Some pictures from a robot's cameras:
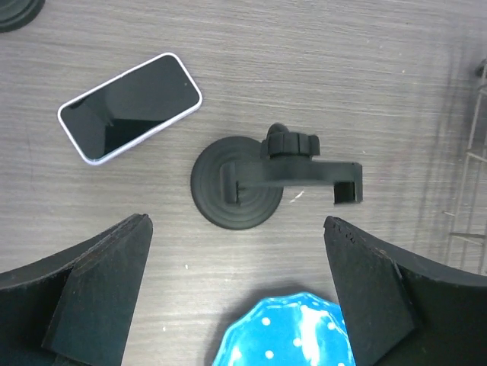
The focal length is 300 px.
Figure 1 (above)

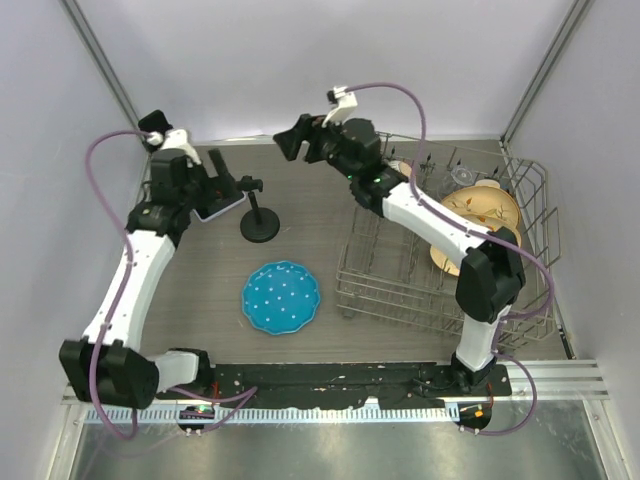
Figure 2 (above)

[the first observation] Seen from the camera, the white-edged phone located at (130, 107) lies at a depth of 13.3in.
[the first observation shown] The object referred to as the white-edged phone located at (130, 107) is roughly 6.0in long.
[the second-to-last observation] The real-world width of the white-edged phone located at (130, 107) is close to 3.1in.
